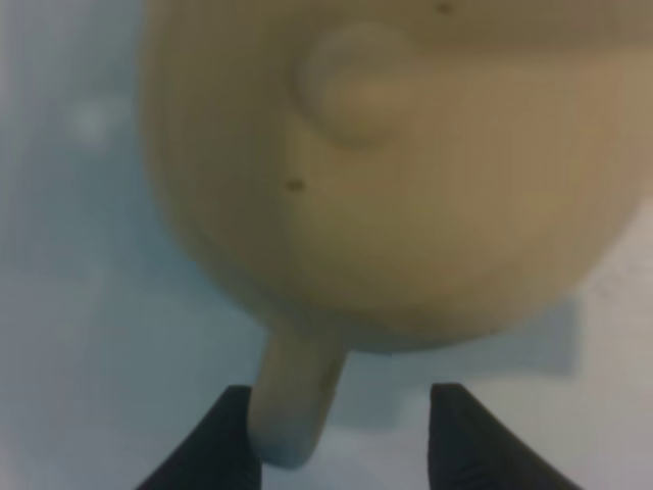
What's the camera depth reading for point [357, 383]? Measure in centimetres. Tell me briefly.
17.9 cm.

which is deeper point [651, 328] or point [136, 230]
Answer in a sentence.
My answer is point [136, 230].

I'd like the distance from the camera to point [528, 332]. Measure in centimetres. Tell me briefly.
16.6 cm, roughly.

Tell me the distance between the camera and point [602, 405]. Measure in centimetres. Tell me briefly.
16.6 cm.

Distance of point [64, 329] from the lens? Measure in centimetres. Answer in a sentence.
I'd estimate 20.1 cm.

